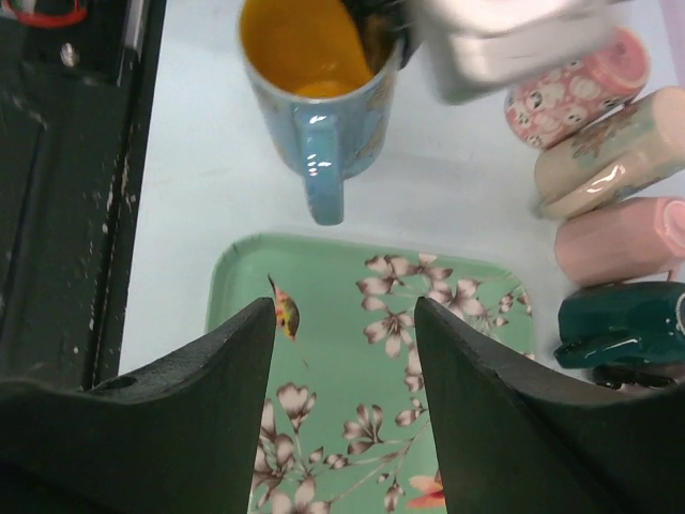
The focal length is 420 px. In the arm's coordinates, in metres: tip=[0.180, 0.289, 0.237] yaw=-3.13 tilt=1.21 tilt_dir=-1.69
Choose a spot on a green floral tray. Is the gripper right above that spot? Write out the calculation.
Green floral tray: at (346, 438)
Spot straight below the gripper: (264, 354)
Gap right in the image ≈ 0.070 m
Gap up in the image ≈ -0.068 m
Image right, in the arm's axes = (cos(yaw), sin(yaw)) = (cos(-3.13), sin(-3.13)) = (-1.000, -0.012)
Image up, in the arm's axes = (-sin(yaw), cos(yaw)) = (0.012, -1.000)
Move = gap right · image right + gap up · image up = 0.070 · (-1.000, -0.012) + (-0.068) · (0.012, -1.000) = (-0.071, 0.067) m
New position = tip + move = (0.180, 0.289) + (-0.071, 0.067) = (0.109, 0.356) m
Length of the move = √((-0.071)² + 0.067²) = 0.098 m
Lined up (within 0.02 m)? 0.098 ≥ 0.02, so no
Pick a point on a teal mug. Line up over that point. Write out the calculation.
Teal mug: at (619, 323)
Spot straight below the gripper: (264, 354)
Gap right in the image ≈ 0.309 m
Gap up in the image ≈ 0.026 m
Image right, in the arm's axes = (cos(yaw), sin(yaw)) = (cos(-3.13), sin(-3.13)) = (-1.000, -0.012)
Image up, in the arm's axes = (-sin(yaw), cos(yaw)) = (0.012, -1.000)
Move = gap right · image right + gap up · image up = 0.309 · (-1.000, -0.012) + 0.026 · (0.012, -1.000) = (-0.309, -0.030) m
New position = tip + move = (0.180, 0.289) + (-0.309, -0.030) = (-0.129, 0.259) m
Length of the move = √((-0.309)² + (-0.030)²) = 0.310 m
Lined up to begin with (within 0.02 m)? 0.310 ≥ 0.02, so no
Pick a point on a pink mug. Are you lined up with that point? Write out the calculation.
Pink mug: at (560, 102)
Spot straight below the gripper: (264, 354)
Gap right in the image ≈ 0.279 m
Gap up in the image ≈ 0.255 m
Image right, in the arm's axes = (cos(yaw), sin(yaw)) = (cos(-3.13), sin(-3.13)) = (-1.000, -0.012)
Image up, in the arm's axes = (-sin(yaw), cos(yaw)) = (0.012, -1.000)
Move = gap right · image right + gap up · image up = 0.279 · (-1.000, -0.012) + 0.255 · (0.012, -1.000) = (-0.276, -0.258) m
New position = tip + move = (0.180, 0.289) + (-0.276, -0.258) = (-0.096, 0.031) m
Length of the move = √((-0.276)² + (-0.258)²) = 0.378 m
Lined up (within 0.02 m)? 0.378 ≥ 0.02, so no
